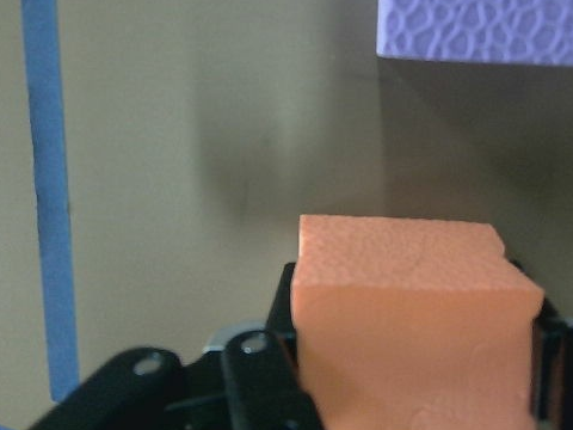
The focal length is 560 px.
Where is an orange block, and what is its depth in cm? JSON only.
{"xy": [414, 312], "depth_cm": 11.8}
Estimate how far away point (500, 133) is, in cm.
16.9
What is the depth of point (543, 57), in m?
0.099
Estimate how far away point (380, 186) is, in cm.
17.2
